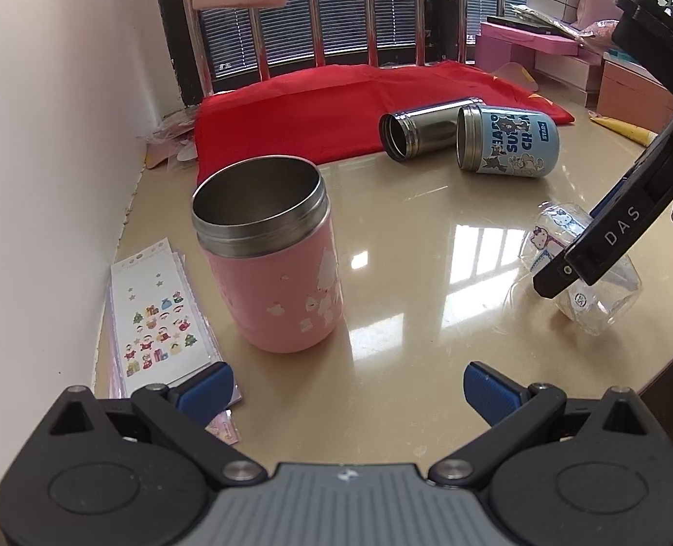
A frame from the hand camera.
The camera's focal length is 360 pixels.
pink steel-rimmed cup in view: True
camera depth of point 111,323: 29.0cm
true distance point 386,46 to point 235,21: 39.7cm
